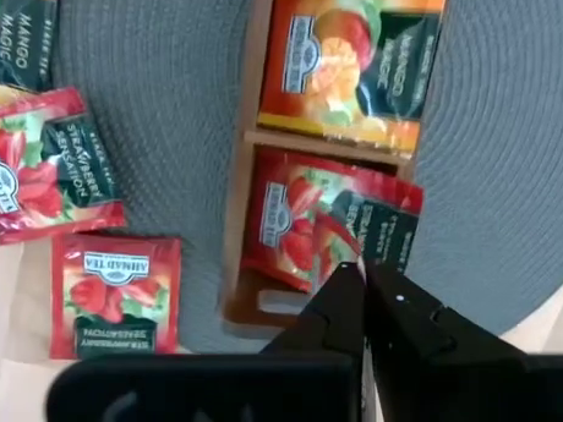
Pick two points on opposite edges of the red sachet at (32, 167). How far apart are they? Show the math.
Physical size ~ 6.3 cm
Edges: (15, 102), (50, 233)
Apparent size = sqrt((50 - 15)**2 + (233 - 102)**2) = 136 px
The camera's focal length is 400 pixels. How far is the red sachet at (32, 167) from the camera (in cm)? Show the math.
Depth = focal length * physical size / apparent size = 400 * 6.3 / 136 = 18.5 cm
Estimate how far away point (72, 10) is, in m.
0.181
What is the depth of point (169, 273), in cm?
21.3
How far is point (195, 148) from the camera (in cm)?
20.4
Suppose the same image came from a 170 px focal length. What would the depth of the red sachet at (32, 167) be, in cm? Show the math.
Depth = focal length * physical size / apparent size = 170 * 6.3 / 136 = 7.9 cm
